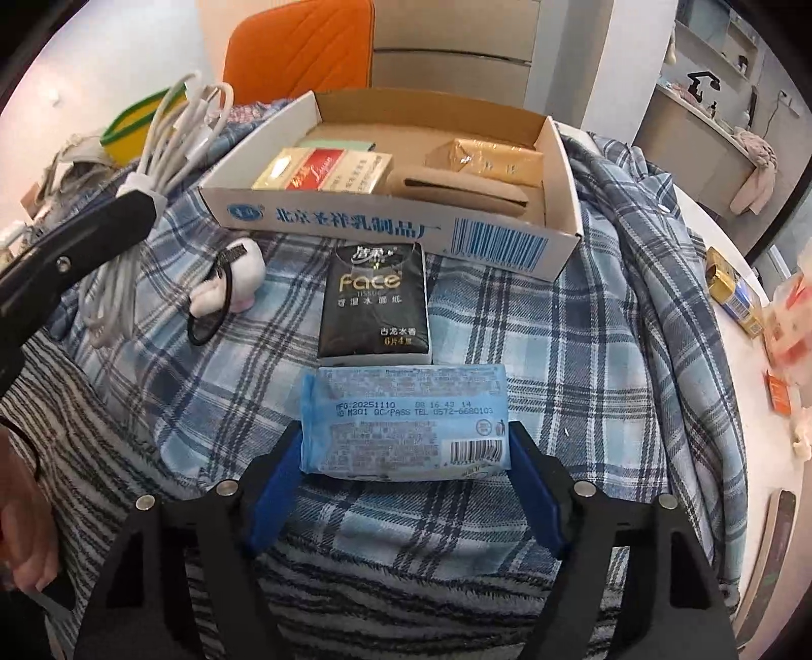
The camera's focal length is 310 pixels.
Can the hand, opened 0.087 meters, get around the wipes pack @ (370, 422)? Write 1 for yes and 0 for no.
1
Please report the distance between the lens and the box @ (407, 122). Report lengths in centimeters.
Around 25.3 centimeters.
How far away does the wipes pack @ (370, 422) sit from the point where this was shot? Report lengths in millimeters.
Around 101 millimeters.
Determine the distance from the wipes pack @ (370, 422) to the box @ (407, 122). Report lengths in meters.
Around 0.287 meters.
